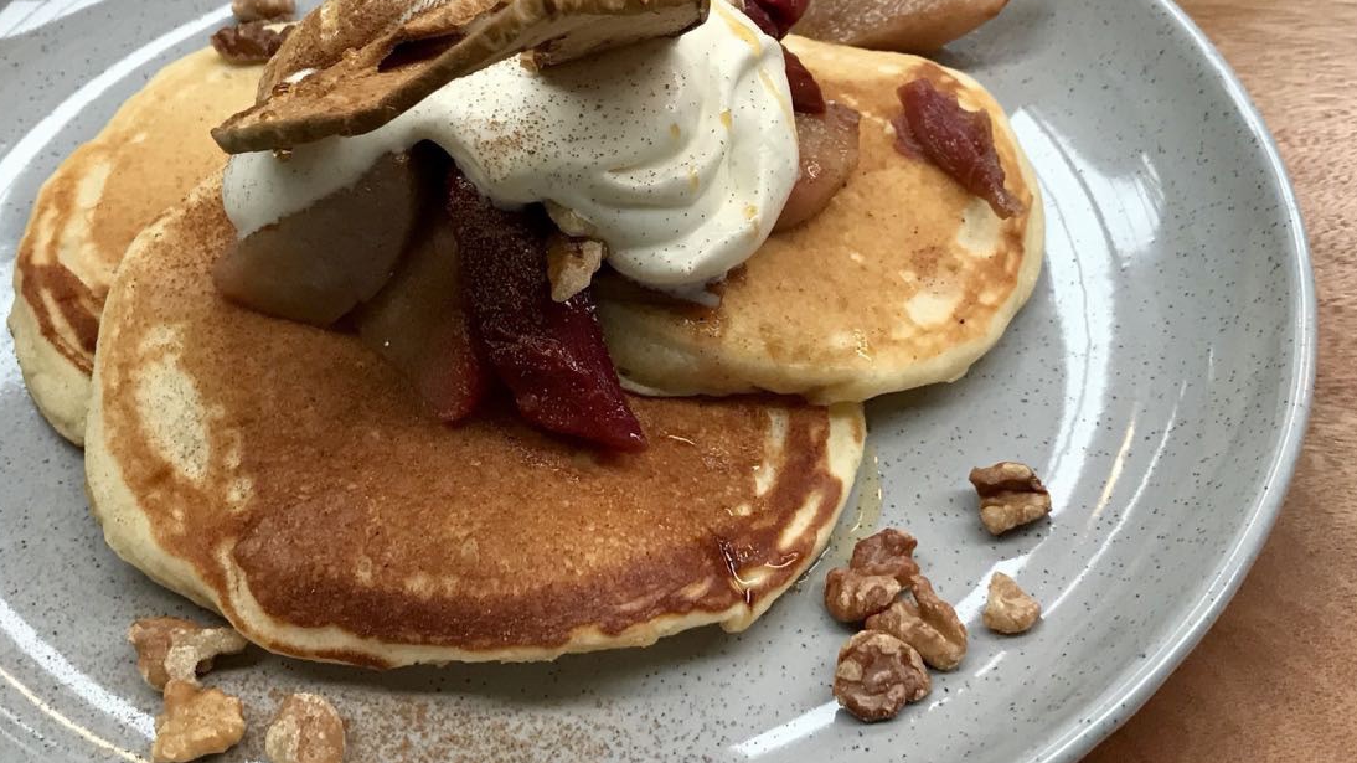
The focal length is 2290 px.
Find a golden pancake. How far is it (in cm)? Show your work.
Location: (419, 494)
Opposite edges: (91, 421), (808, 561)
Apparent size = sqrt((808 - 91)^2 + (561 - 421)^2) = 731 px
True size ≈ 12.7 cm
Depth = focal length * true size / apparent size = 2290 * 12.7 / 731 = 39.8 cm
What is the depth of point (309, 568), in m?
0.386
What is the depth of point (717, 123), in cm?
41.1
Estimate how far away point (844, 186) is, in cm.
44.3
